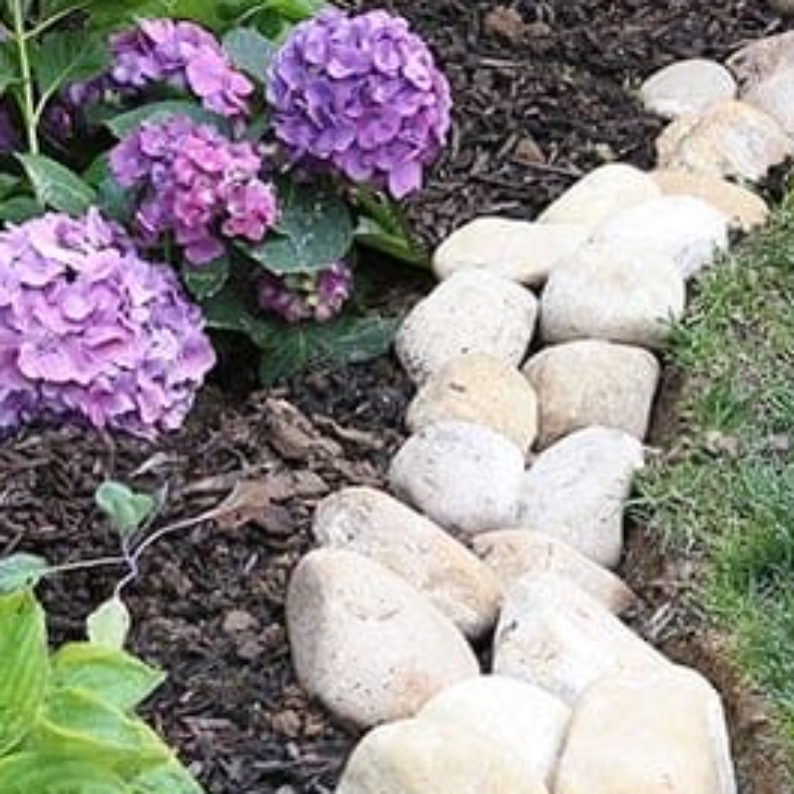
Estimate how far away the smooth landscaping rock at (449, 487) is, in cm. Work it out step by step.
Edge pixels: (401, 444), (517, 515)
Actual size ≈ 12.8 cm
Size in pixels = sqrt((517 - 401)^2 + (515 - 444)^2) = 136 px
Focal length ≈ 3480 px
Depth = focal length * actual size / size in pixels = 3480 * 12.8 / 136 = 327.5 cm
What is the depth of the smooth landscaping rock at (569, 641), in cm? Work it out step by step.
Edge pixels: (505, 596), (671, 669)
Actual size ≈ 15.3 cm
Size in pixels = sqrt((671 - 505)^2 + (669 - 596)^2) = 181 px
Depth = focal length * actual size / size in pixels = 3480 * 15.3 / 181 = 294.2 cm
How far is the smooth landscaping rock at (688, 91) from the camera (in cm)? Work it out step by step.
Edge pixels: (641, 107), (731, 73)
Actual size ≈ 11.8 cm
Size in pixels = sqrt((731 - 641)^2 + (107 - 73)^2) = 96 px
Depth = focal length * actual size / size in pixels = 3480 * 11.8 / 96 = 427.8 cm
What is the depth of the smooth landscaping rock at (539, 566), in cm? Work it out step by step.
Edge pixels: (474, 556), (622, 582)
Actual size ≈ 13.6 cm
Size in pixels = sqrt((622 - 474)^2 + (582 - 556)^2) = 150 px
Depth = focal length * actual size / size in pixels = 3480 * 13.6 / 150 = 315.5 cm
